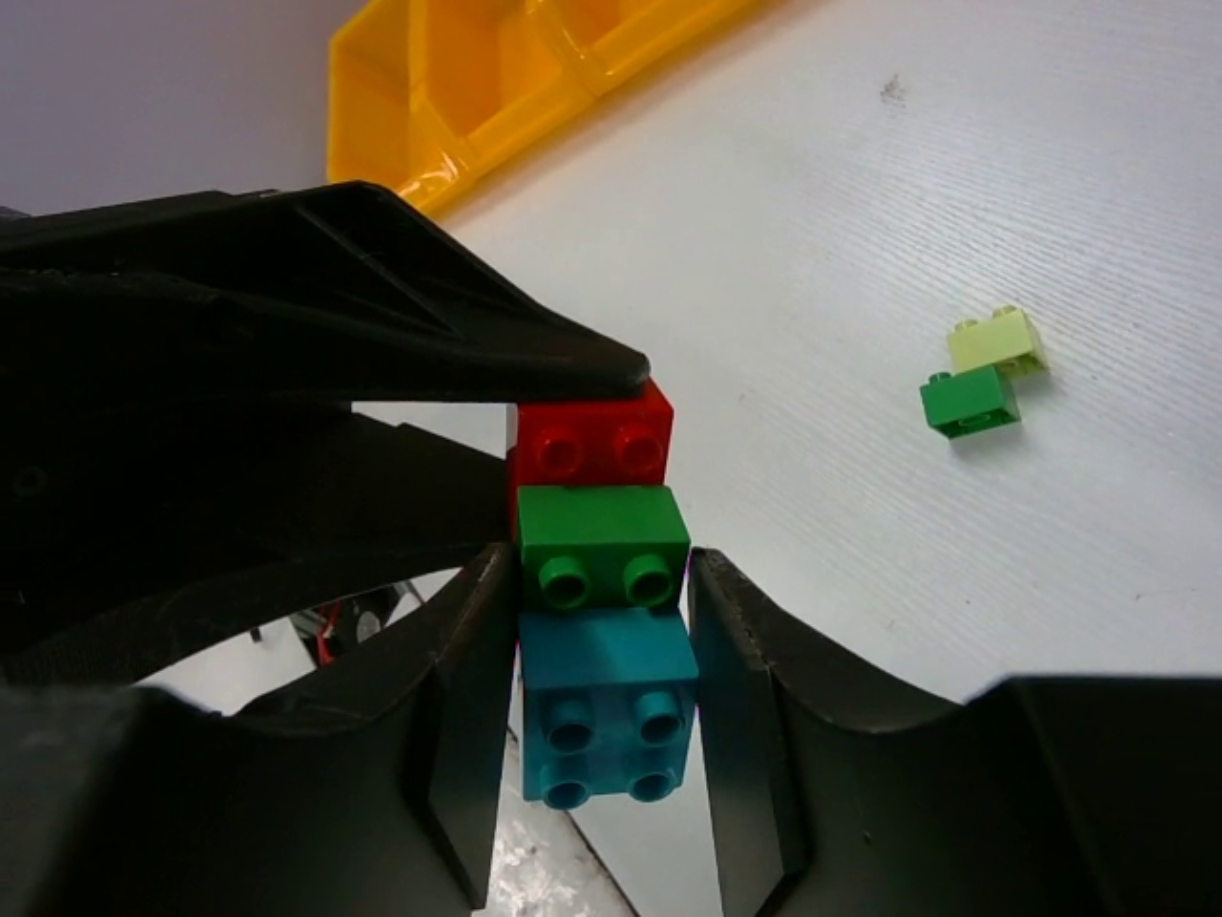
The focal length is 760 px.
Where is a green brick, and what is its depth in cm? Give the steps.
Position in the image: (600, 545)
Edge pixels: (522, 548), (688, 548)
Apparent size = 688 - 522 = 166 px
Real size ≈ 3.1 cm
Distance from the camera = focal length * real size / apparent size = 760 * 3.1 / 166 = 14.2 cm
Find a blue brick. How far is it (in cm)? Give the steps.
Position in the image: (608, 673)
Edge pixels: (606, 610), (611, 794)
Apparent size = sqrt((611 - 606)^2 + (794 - 610)^2) = 184 px
Real size ≈ 3.4 cm
Distance from the camera = focal length * real size / apparent size = 760 * 3.4 / 184 = 14.0 cm
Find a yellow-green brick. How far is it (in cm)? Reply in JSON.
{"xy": [1003, 342], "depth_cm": 30.9}
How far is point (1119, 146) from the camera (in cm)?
32.1
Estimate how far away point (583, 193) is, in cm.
52.8
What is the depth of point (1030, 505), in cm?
32.1
